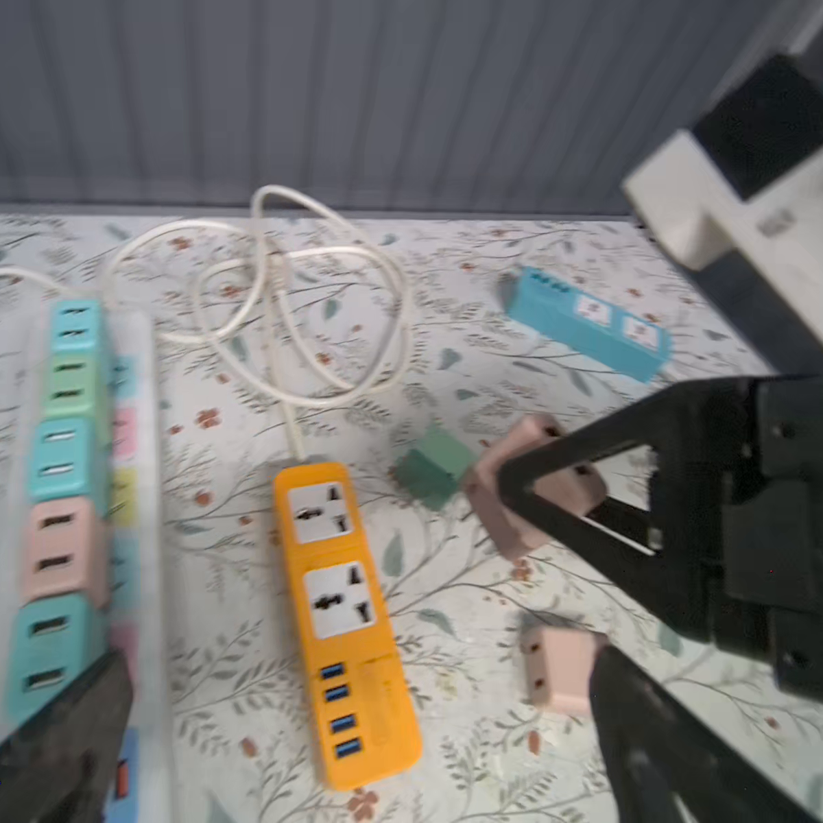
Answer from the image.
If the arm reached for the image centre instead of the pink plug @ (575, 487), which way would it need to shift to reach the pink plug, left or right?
Right
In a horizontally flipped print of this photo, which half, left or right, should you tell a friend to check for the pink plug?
Left
